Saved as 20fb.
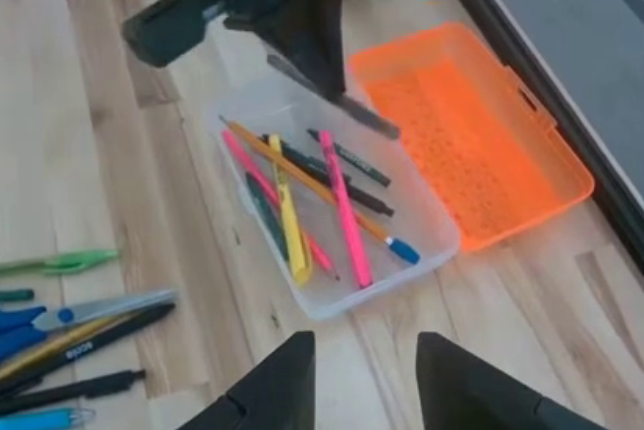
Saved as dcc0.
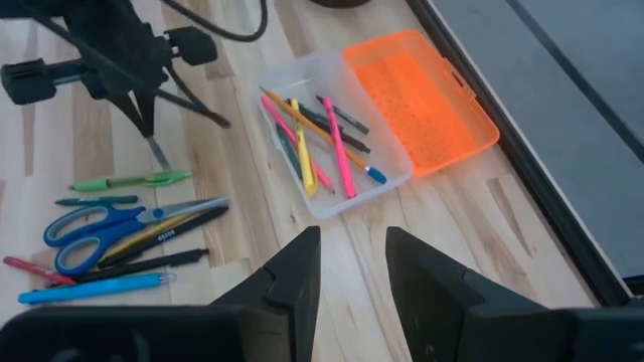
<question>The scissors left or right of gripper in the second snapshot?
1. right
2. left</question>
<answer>2</answer>
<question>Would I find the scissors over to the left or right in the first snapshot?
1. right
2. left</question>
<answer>2</answer>
